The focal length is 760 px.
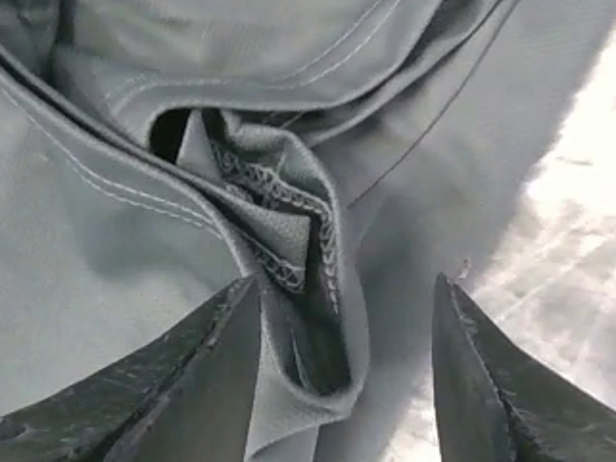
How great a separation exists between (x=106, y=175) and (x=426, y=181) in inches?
3.40

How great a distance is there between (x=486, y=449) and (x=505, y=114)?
5.58 inches

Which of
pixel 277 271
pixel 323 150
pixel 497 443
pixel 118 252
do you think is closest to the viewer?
pixel 497 443

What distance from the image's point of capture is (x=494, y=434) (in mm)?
76

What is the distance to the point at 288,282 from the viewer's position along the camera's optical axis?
184 mm

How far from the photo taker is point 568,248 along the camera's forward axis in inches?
8.13

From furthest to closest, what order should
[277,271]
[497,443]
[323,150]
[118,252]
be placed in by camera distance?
[118,252] → [323,150] → [277,271] → [497,443]

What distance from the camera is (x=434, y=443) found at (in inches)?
8.94

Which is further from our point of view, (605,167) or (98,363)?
(98,363)

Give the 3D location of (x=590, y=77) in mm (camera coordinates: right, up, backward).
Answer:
(76, 41, -196)

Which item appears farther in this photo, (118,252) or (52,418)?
(118,252)

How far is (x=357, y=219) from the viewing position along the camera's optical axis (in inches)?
8.49

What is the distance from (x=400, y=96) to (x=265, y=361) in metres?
0.083

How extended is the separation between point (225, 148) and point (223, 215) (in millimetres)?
20

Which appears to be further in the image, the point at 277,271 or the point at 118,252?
the point at 118,252

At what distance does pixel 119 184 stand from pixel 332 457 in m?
0.106

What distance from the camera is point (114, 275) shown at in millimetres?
234

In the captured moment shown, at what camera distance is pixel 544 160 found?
0.667ft

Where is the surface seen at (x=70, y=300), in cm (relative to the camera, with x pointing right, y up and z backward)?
(-7.5, -2.2, -24.6)

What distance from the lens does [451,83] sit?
0.670 ft

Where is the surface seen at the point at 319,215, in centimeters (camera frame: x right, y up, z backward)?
(0.3, 0.4, -18.2)

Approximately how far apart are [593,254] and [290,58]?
10.1 cm

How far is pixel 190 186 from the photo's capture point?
183 mm
